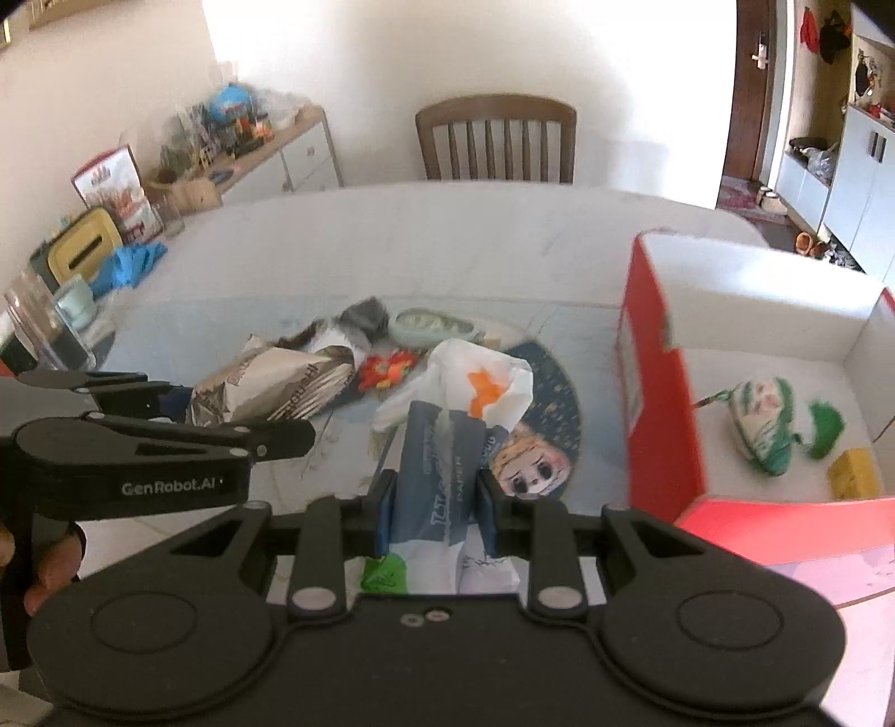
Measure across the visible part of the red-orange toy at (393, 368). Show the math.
Physical size ≈ 4.8 cm
Edges: (359, 376), (415, 364)
Size in the image = √((415 − 359)² + (376 − 364)²) = 57 px
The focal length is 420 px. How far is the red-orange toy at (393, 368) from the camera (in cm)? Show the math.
Depth = focal length × physical size ÷ size in the image = 420 × 4.8 ÷ 57 = 35.4 cm
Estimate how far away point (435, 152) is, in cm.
107.8
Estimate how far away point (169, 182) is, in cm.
80.7
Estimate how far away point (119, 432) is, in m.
0.12
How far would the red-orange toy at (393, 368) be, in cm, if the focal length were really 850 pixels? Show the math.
Depth = focal length × physical size ÷ size in the image = 850 × 4.8 ÷ 57 = 71.6 cm
